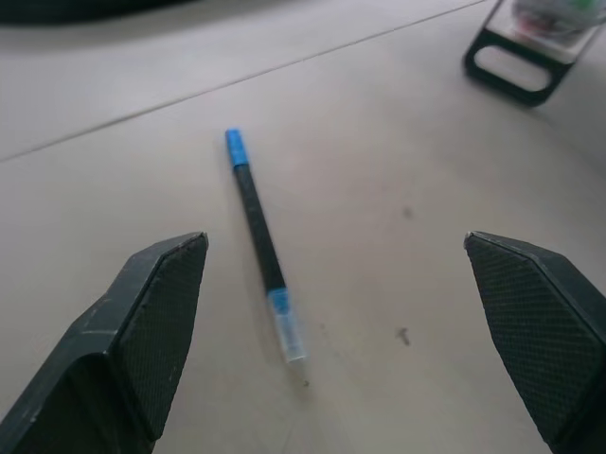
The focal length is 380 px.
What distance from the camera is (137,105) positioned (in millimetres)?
244

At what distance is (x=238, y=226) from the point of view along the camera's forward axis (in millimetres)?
195

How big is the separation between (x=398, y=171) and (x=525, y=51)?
163 millimetres

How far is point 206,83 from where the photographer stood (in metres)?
0.27

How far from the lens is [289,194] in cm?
21.4

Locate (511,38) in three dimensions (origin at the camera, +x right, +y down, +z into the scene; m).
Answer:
(0.163, -0.149, 0.289)

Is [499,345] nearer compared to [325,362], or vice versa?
[499,345]

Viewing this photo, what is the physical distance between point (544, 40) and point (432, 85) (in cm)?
9.0

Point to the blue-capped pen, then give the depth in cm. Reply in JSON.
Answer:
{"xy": [259, 235], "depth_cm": 18.8}

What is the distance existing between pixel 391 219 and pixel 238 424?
0.13m

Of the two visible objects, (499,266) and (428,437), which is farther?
(428,437)

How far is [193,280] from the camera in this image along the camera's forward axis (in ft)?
0.29

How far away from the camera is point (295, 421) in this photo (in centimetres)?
14.5

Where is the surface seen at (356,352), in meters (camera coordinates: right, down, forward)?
(0.023, 0.056, 0.165)

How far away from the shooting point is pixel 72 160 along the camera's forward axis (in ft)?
0.68

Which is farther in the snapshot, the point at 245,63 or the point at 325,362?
the point at 245,63

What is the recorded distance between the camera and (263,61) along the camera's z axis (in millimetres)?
295
